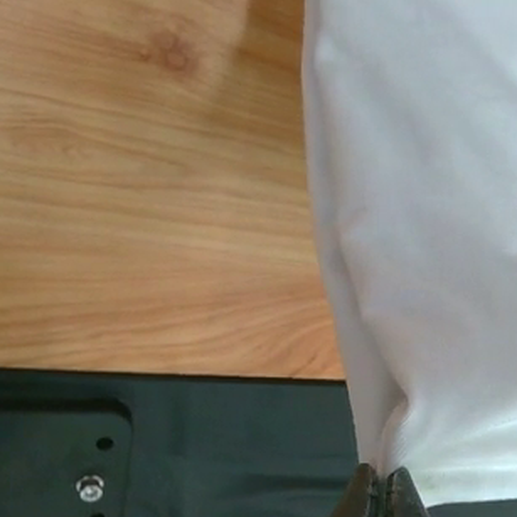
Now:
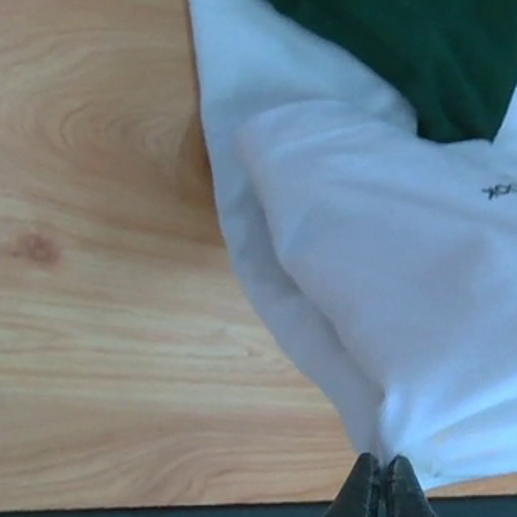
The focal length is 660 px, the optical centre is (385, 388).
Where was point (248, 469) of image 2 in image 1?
hidden
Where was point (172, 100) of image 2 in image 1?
out of view
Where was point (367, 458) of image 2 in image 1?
on the gripper
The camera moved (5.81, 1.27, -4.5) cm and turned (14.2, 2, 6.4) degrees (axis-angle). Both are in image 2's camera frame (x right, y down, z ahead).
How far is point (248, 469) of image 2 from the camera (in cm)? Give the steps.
In image 1: hidden, so can't triangulate
Depth ≈ 33.7 cm
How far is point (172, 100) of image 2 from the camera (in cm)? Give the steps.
In image 1: out of view, so can't triangulate
Depth ≈ 26.5 cm
